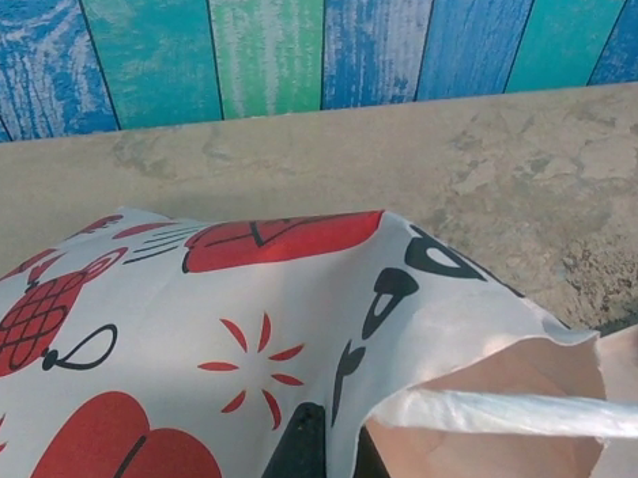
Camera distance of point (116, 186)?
429mm.
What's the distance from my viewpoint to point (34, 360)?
Estimated at 165mm.
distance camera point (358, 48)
Around 476mm.
